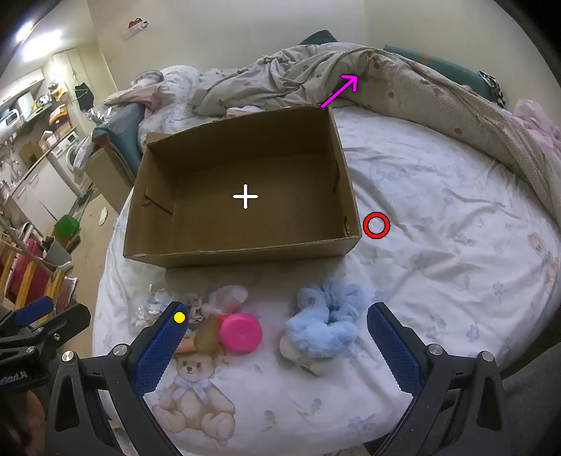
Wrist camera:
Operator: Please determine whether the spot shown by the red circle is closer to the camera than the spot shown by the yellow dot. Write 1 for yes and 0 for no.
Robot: 0
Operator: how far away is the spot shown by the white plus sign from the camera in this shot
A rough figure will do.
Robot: approx. 34 centimeters
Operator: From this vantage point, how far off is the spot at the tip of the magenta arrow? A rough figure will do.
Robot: approx. 55 centimeters
